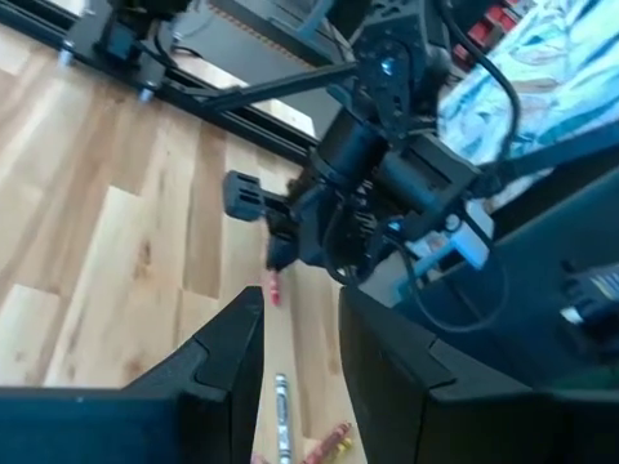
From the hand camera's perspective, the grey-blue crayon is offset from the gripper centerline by 8.8 inches down.
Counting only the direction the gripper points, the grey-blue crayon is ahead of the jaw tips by 8.3 inches.
